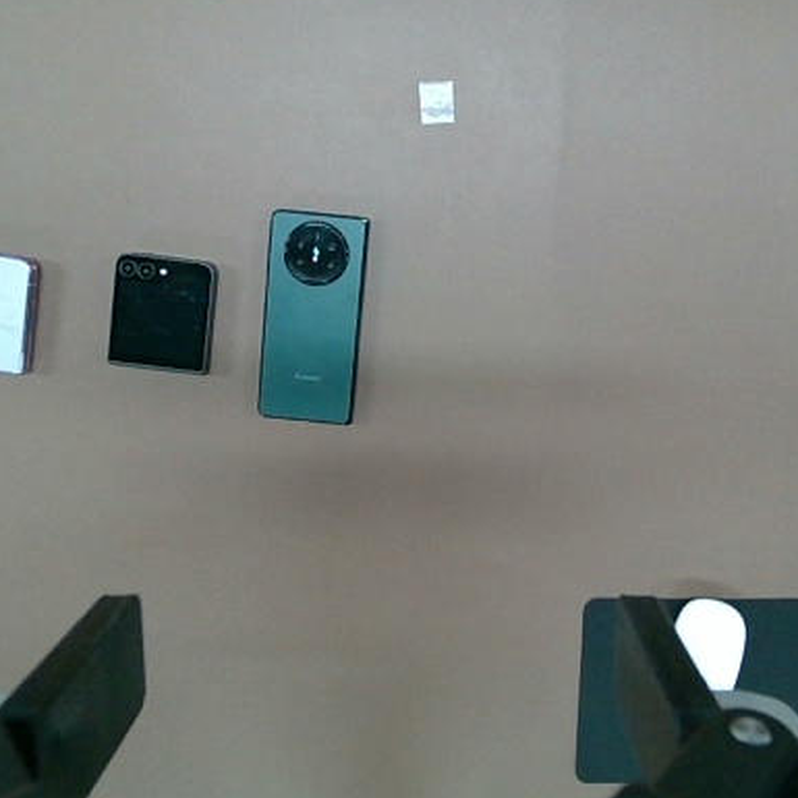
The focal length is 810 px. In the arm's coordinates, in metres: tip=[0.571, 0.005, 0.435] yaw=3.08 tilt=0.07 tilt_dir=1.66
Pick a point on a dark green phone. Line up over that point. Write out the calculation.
Dark green phone: at (316, 249)
Spot straight below the gripper: (411, 300)
Error right in the picture ≈ -0.068 m
Error up in the picture ≈ 0.042 m
Picture right, in the arm's axes = (cos(yaw), sin(yaw)) = (cos(3.08), sin(3.08)) = (-0.998, 0.062)
Picture up, in the arm's axes = (-sin(yaw), cos(yaw)) = (-0.062, -0.998)
Move = error right × picture right + error up × picture up = -0.068 × (-0.998, 0.062) + 0.042 × (-0.062, -0.998) = (0.065, -0.046) m
Goal = tip + move = (0.571, 0.005) + (0.065, -0.046) = (0.636, -0.041) m
Distance to move = √(0.065² + (-0.046)²) = 0.080 m
Lined up before the move (within 0.02 m)? 0.080 ≥ 0.02, so no
